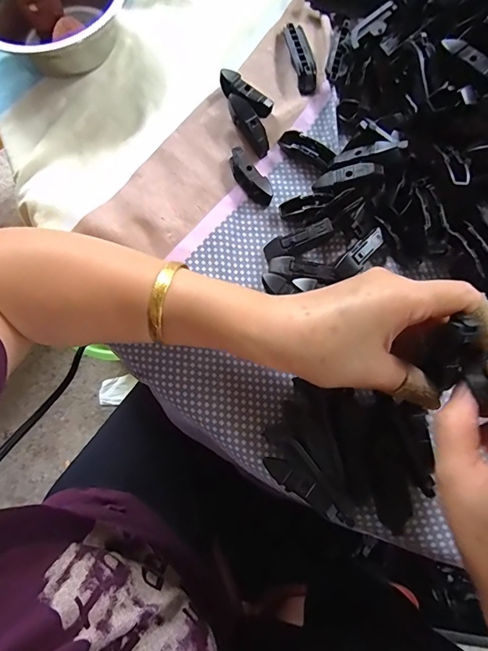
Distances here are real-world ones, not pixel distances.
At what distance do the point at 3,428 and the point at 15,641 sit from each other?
1004 millimetres

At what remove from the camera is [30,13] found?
35.0cm

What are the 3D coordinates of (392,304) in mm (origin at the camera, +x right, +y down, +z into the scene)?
(75, -11, 199)

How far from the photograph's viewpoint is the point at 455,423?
0.651ft

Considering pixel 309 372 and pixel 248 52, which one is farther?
pixel 248 52

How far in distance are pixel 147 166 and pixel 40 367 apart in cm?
94.7

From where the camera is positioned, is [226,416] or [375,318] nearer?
[375,318]

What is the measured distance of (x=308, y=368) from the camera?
8.18 inches

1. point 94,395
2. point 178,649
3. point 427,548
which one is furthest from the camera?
point 94,395

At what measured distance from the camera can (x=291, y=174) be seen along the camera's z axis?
1.061 ft

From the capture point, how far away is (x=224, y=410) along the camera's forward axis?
0.878 ft

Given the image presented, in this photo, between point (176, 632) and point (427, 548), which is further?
point (176, 632)

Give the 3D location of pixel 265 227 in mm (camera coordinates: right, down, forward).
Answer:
(17, -78, 311)

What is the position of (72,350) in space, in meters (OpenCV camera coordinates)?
(-0.490, 0.071, 1.118)

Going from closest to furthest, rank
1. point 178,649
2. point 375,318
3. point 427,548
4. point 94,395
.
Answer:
1. point 375,318
2. point 427,548
3. point 178,649
4. point 94,395

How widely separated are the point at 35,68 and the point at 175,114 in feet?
0.496

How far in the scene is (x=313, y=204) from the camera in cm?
29.8

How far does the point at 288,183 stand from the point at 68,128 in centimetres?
19.7

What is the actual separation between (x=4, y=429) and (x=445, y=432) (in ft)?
3.748

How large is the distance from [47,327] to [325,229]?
201 mm

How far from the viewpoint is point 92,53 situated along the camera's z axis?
1.126 ft

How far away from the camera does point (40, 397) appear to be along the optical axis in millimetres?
1083

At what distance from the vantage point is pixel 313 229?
0.286 m
